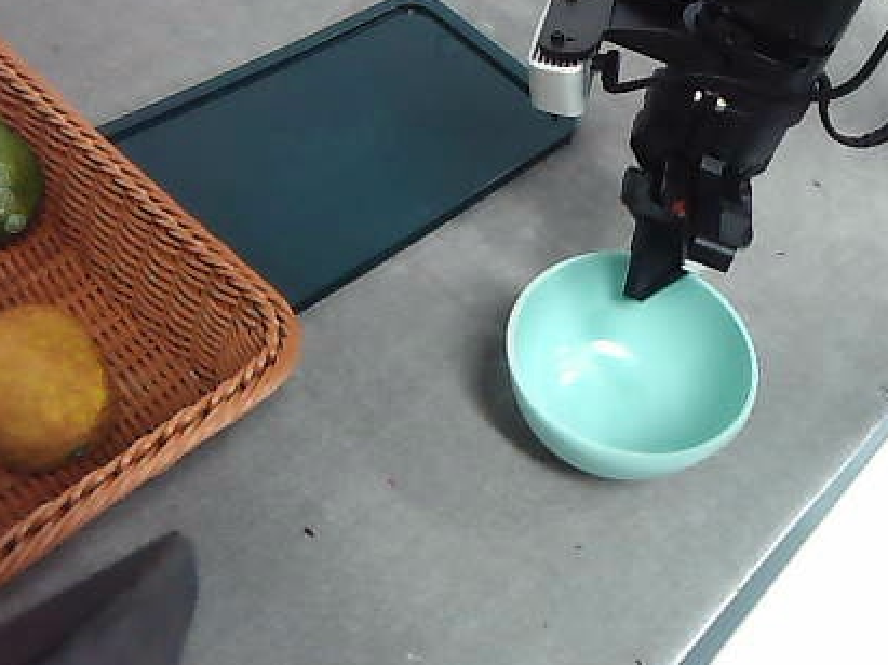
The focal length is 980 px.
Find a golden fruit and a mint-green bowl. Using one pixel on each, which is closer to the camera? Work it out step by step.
Golden fruit: at (35, 389), depth ≈ 39.4 cm
Mint-green bowl: at (634, 365), depth ≈ 50.7 cm
Comparison: 39.4 < 50.7
Answer: golden fruit
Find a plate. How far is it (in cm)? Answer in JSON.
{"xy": [333, 132], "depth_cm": 58.6}
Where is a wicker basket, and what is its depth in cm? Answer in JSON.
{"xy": [182, 296], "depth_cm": 45.3}
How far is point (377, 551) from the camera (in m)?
0.438
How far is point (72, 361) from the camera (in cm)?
40.5
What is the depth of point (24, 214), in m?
0.464
